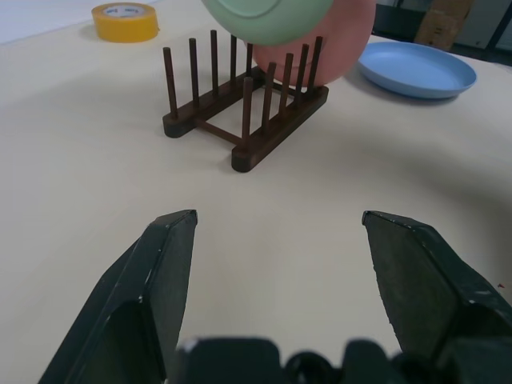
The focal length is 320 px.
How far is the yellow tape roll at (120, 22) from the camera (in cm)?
51.3
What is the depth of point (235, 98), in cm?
40.9
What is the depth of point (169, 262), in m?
0.07
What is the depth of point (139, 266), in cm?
6.6
